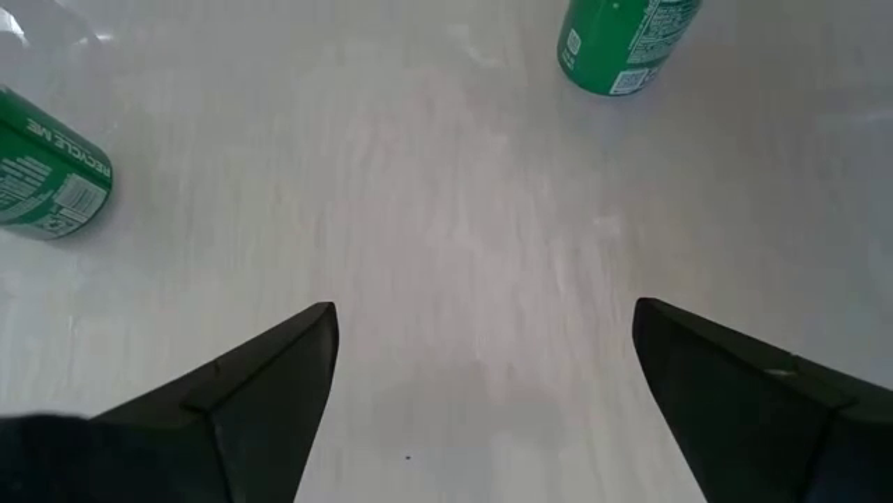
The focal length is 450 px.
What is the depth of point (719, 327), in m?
0.089
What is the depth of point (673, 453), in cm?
22.8
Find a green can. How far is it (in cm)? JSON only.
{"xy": [621, 34], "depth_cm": 23.1}
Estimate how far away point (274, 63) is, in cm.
30.1
